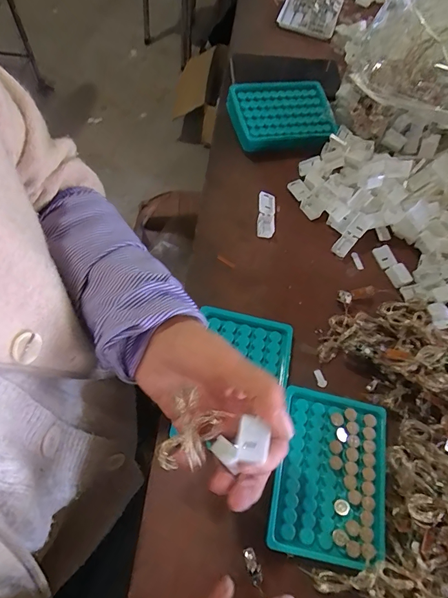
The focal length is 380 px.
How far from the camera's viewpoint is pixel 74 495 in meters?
0.319

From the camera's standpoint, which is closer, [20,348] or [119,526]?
[20,348]

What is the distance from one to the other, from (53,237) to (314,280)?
273 millimetres

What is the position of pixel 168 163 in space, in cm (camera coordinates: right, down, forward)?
(-23.0, -55.9, 159.7)

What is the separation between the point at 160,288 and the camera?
0.281 meters

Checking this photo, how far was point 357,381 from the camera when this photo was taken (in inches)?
14.92

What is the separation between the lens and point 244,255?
0.435 m

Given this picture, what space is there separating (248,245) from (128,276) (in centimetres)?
19.3

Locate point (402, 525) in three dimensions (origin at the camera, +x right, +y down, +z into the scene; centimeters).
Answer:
(14.7, 18.7, 30.2)

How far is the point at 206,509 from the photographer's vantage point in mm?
300

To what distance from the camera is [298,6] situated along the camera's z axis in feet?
2.293

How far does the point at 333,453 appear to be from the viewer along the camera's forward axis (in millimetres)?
325

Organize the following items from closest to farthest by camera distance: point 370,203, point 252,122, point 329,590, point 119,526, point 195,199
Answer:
point 329,590
point 119,526
point 370,203
point 252,122
point 195,199

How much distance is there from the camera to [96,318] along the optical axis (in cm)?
28.3

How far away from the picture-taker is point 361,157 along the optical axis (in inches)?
19.05

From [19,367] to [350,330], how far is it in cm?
30.5

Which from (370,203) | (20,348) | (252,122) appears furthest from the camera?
(252,122)

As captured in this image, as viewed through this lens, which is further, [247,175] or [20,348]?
[247,175]

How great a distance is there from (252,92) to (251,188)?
0.504 feet

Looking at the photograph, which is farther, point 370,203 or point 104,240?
point 370,203

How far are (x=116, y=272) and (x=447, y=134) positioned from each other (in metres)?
0.421

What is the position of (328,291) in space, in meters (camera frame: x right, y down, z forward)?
(0.117, -0.008, 0.422)

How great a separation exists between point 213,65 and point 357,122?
1423mm
